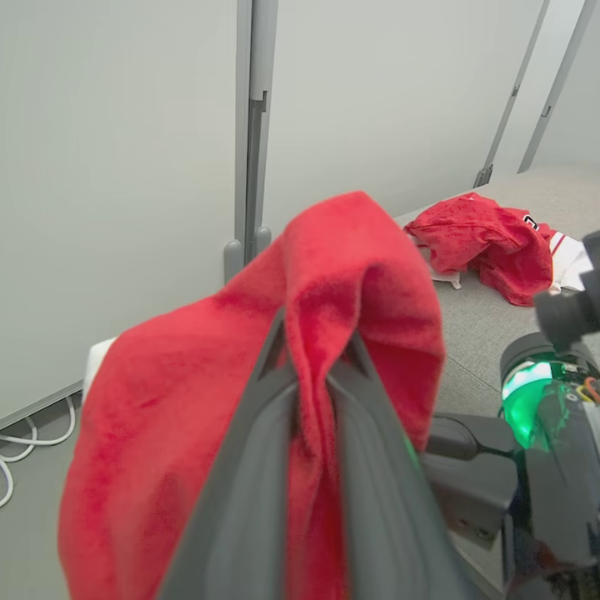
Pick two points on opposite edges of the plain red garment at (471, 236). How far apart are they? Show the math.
Physical size ≈ 16.7 cm
Edges: (420, 214), (551, 271)
Size in pixels = √((551 - 420)² + (271 - 214)²) = 143 px
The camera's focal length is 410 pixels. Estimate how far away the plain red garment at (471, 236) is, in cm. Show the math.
Depth = focal length × physical size / size in pixels = 410 × 16.7 / 143 = 47.9 cm
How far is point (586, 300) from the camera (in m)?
0.096
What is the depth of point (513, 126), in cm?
144.6
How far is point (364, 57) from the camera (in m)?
0.796
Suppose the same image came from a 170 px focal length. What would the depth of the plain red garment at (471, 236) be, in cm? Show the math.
Depth = focal length × physical size / size in pixels = 170 × 16.7 / 143 = 19.9 cm
